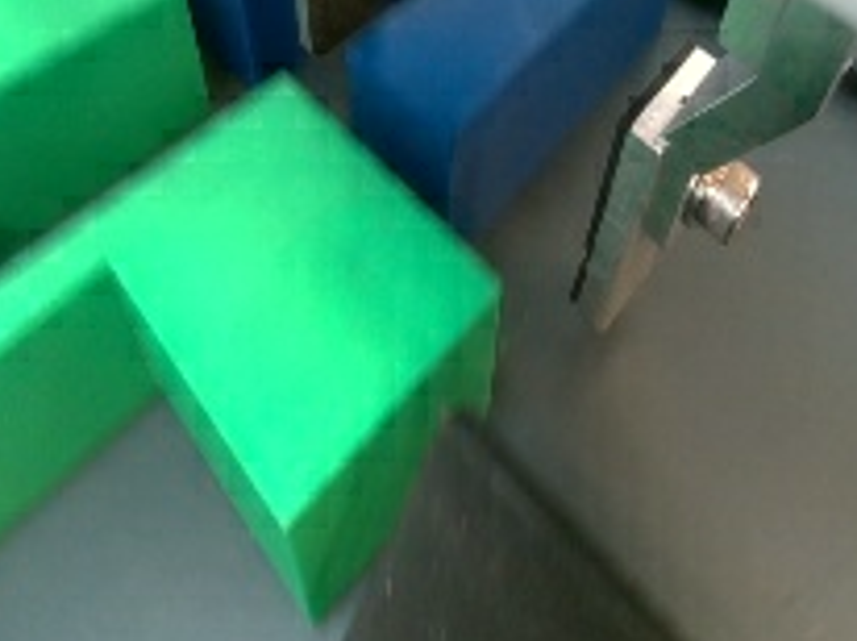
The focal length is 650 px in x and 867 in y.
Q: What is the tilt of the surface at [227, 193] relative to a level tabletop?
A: 1°.
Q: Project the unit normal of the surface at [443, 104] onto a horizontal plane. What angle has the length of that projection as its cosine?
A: 88°.
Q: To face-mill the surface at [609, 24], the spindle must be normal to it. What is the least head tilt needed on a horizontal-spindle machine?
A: 1°.
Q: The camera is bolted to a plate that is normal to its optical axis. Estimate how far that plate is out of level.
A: 36°.
